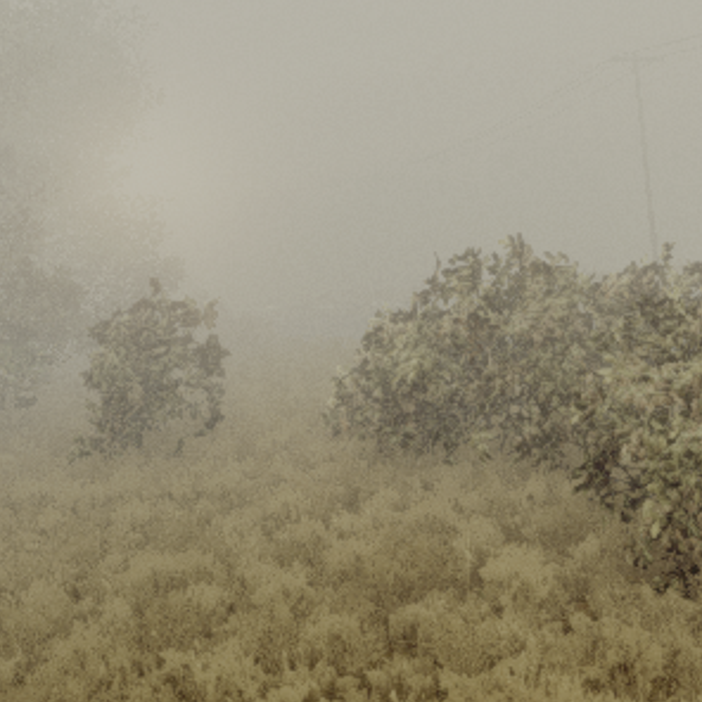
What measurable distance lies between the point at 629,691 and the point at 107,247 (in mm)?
29977

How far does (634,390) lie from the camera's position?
317 inches

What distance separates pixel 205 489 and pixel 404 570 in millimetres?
5412

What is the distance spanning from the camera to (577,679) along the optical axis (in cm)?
597

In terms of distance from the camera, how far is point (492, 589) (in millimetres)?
8269

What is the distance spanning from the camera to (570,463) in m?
12.0

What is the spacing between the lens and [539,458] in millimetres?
10621

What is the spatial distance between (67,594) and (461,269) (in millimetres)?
7215

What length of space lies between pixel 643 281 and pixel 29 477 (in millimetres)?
12595

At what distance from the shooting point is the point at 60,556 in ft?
34.7

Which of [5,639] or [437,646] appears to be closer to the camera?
[437,646]

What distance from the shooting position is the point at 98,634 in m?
8.45

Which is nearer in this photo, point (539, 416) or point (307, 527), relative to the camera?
point (307, 527)

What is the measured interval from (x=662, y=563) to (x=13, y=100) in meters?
23.3

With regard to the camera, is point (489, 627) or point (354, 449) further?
point (354, 449)

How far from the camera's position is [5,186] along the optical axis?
29.1 m

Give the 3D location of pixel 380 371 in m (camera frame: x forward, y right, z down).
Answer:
(13.54, 0.51, 0.27)

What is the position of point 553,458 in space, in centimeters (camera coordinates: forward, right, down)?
(1123, 287, 144)

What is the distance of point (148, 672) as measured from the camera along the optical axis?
718cm

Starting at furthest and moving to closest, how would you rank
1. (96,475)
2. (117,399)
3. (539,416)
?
1. (117,399)
2. (96,475)
3. (539,416)

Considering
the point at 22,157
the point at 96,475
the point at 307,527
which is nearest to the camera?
the point at 307,527
